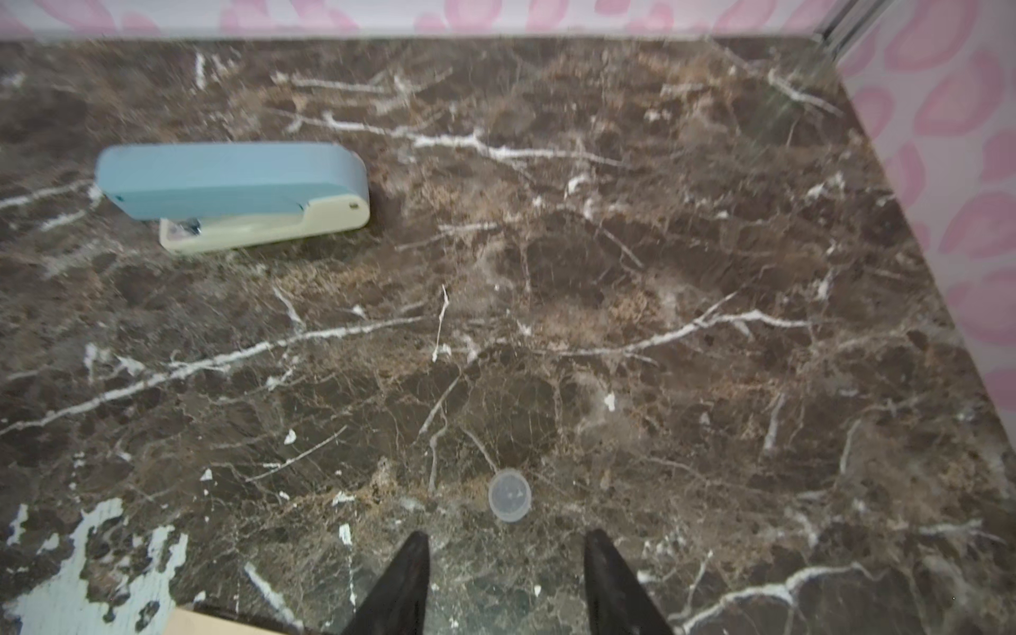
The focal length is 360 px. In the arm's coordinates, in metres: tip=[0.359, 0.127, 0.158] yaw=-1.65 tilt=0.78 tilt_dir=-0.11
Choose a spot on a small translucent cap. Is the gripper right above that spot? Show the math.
Small translucent cap: at (509, 495)
Going straight down, the gripper lands at: (494, 473)
Gap right in the image ≈ 0.010 m
Gap up in the image ≈ -0.013 m
Image right, in the arm's axes = (cos(yaw), sin(yaw)) = (cos(-1.65), sin(-1.65)) = (-0.079, -0.997)
Image up, in the arm's axes = (-sin(yaw), cos(yaw)) = (0.997, -0.079)
Move = gap right · image right + gap up · image up = 0.010 · (-0.079, -0.997) + (-0.013) · (0.997, -0.079) = (-0.014, -0.009) m
New position = tip + move = (0.359, 0.127) + (-0.014, -0.009) = (0.345, 0.118) m
Distance to move = √((-0.014)² + (-0.009)²) = 0.017 m
Lined up (within 0.02 m)? 0.017 < 0.02, so yes
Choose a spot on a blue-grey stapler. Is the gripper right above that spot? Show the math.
Blue-grey stapler: at (230, 194)
Going straight down, the gripper lands at: (494, 473)
Gap right in the image ≈ -0.172 m
Gap up in the image ≈ 0.161 m
Image right, in the arm's axes = (cos(yaw), sin(yaw)) = (cos(-1.65), sin(-1.65)) = (-0.079, -0.997)
Image up, in the arm's axes = (-sin(yaw), cos(yaw)) = (0.997, -0.079)
Move = gap right · image right + gap up · image up = -0.172 · (-0.079, -0.997) + 0.161 · (0.997, -0.079) = (0.174, 0.159) m
New position = tip + move = (0.359, 0.127) + (0.174, 0.159) = (0.533, 0.286) m
Distance to move = √(0.174² + 0.159²) = 0.236 m
Lined up (within 0.02 m)? 0.236 ≥ 0.02, so no
